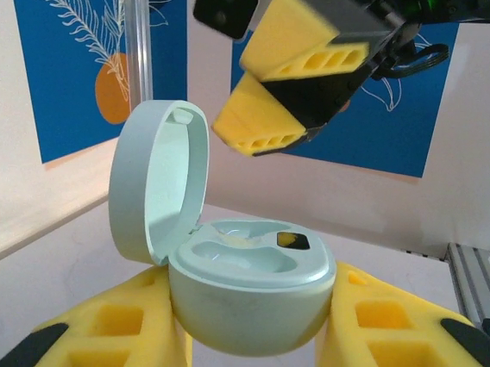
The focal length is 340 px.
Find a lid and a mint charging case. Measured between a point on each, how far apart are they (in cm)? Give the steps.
Lid: at (158, 177), depth ≈ 9.4 cm
Mint charging case: at (250, 297), depth ≈ 6.5 cm
Difference across the image ≈ 3.3 cm
Depth difference = 9.4 - 6.5 = 2.9 cm
Straight-line distance = sqrt(difference across the image^2 + depth difference^2) = sqrt(3.3^2 + 2.9^2) = 4.4 cm
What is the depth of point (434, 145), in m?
0.634
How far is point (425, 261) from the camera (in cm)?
61.3
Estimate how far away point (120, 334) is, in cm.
7.0
